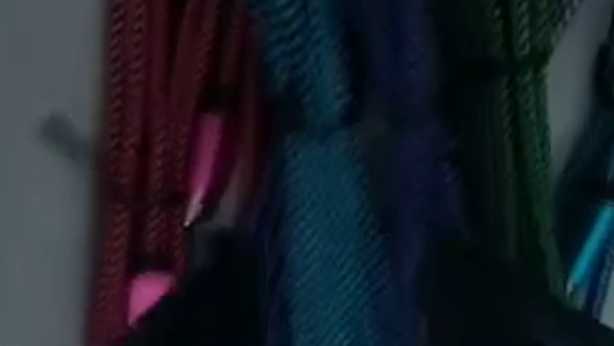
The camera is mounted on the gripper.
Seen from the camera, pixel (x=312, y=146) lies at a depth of 12.5cm.
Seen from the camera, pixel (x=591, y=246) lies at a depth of 14.9cm.
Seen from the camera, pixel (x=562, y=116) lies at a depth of 14.7cm.
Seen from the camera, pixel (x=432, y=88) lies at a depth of 12.1cm.
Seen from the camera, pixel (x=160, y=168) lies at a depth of 14.0cm.
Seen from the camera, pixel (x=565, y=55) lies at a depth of 14.2cm.
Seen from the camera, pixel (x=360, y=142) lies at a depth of 12.7cm.
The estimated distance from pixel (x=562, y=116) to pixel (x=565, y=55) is 1.3cm.
